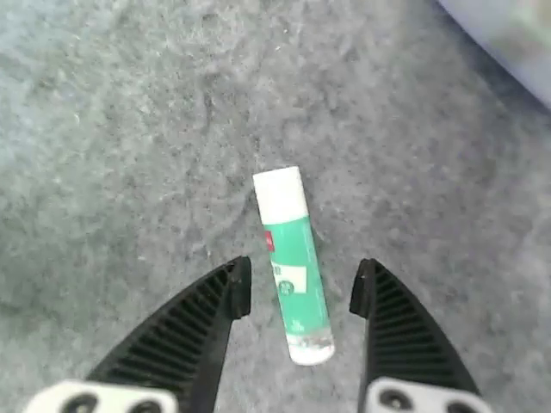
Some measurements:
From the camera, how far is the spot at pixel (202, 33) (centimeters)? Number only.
16.1
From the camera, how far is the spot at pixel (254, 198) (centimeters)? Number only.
16.7
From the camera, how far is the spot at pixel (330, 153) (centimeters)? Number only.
16.6
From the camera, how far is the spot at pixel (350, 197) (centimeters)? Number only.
16.8
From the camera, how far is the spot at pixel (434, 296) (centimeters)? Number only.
17.3
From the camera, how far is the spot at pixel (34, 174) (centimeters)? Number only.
16.5
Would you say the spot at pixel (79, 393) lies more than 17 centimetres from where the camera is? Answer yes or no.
no
